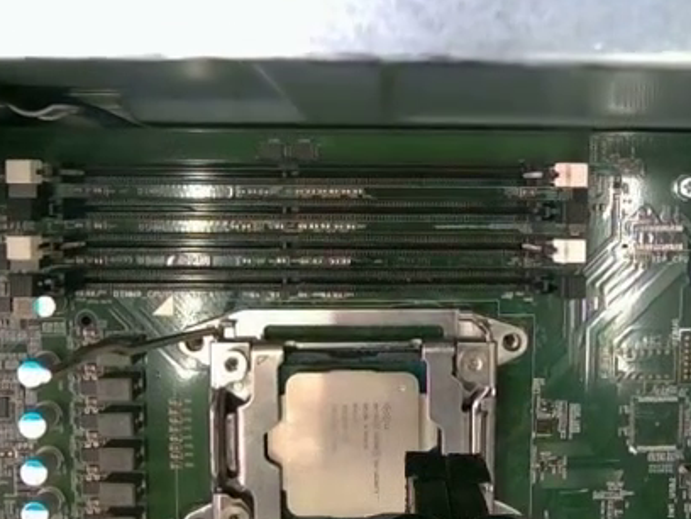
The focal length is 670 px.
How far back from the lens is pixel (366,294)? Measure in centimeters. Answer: 20.2 centimeters
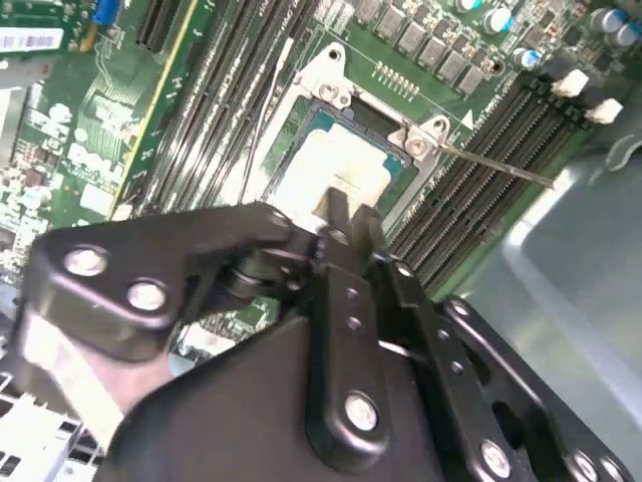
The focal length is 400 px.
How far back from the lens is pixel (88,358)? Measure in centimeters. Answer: 6.0 centimeters
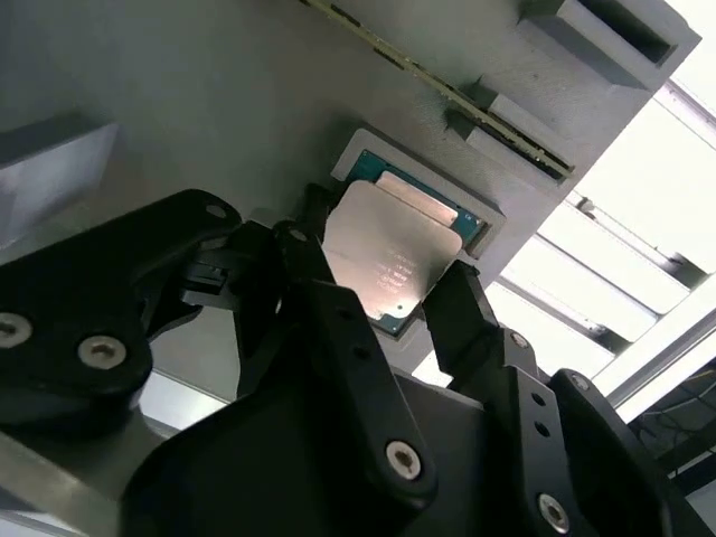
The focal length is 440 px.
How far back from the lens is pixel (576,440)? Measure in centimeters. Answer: 9.8 centimeters
